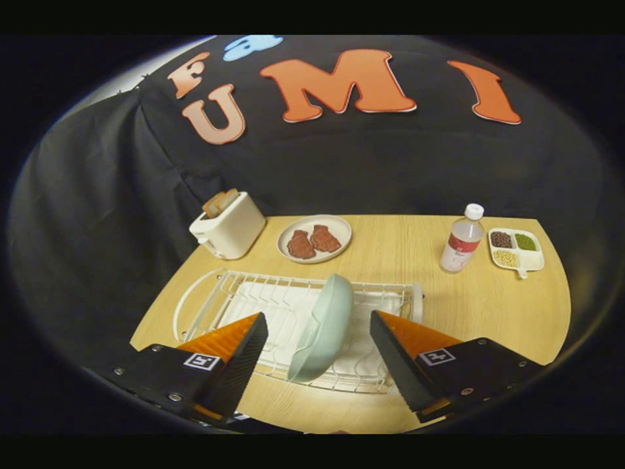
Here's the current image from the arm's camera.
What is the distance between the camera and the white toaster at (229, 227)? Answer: 54 centimetres
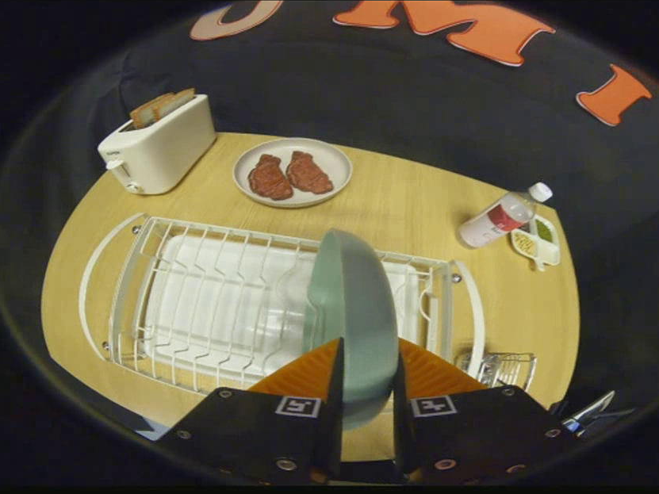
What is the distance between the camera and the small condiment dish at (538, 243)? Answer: 43 centimetres
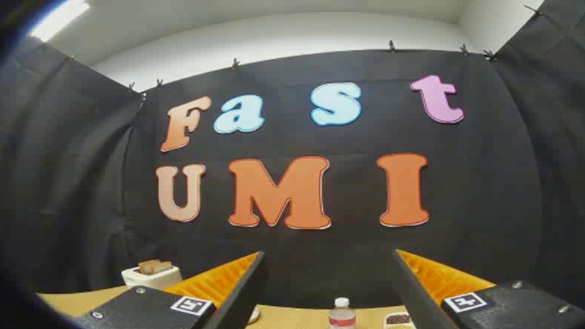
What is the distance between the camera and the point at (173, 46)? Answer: 163 centimetres
